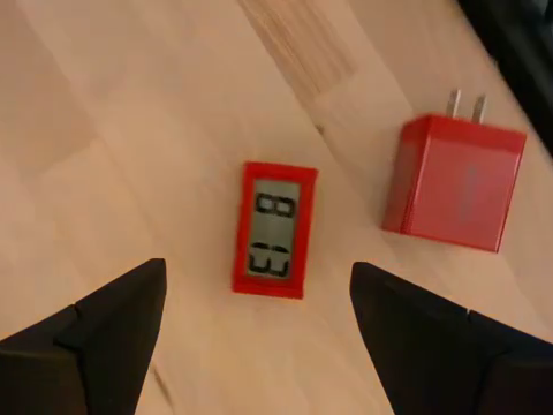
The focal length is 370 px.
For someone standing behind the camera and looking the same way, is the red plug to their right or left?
Right
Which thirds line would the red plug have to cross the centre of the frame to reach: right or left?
Left
